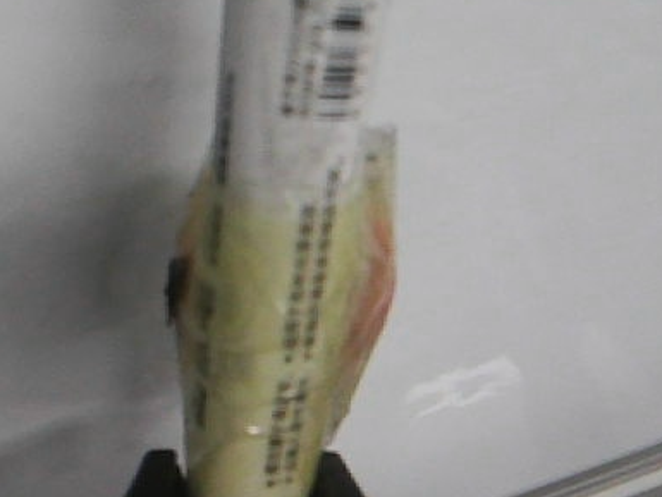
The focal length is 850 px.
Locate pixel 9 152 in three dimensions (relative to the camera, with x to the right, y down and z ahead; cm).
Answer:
(-4.9, -1.5, 12.6)

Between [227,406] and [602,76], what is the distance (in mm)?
107

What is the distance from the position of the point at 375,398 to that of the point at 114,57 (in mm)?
94

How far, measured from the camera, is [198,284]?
8.6 cm

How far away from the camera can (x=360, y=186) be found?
0.082 m

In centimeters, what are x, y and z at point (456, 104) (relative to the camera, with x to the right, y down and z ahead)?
(2.2, -2.5, 15.3)

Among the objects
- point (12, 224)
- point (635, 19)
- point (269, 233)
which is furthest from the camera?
point (635, 19)

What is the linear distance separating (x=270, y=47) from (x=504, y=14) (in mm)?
86

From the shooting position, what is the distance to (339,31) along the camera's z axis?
0.072m

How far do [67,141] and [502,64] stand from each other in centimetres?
7.6

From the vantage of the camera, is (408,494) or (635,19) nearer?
(635,19)

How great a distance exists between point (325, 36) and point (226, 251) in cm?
2.2

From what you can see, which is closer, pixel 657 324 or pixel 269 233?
pixel 269 233

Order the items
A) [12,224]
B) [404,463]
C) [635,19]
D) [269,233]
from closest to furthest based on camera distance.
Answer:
[269,233] → [12,224] → [635,19] → [404,463]

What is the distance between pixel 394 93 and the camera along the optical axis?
14.7 cm

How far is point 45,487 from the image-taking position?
161mm

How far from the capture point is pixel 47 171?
5.11 inches

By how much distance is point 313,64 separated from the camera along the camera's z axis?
0.238ft

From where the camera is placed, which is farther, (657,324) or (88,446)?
(657,324)

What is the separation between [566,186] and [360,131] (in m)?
0.105

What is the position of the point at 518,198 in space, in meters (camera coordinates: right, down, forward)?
(0.036, -0.010, 0.170)

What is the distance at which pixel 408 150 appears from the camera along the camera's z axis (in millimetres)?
154

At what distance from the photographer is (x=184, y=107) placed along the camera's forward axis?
13.3 cm
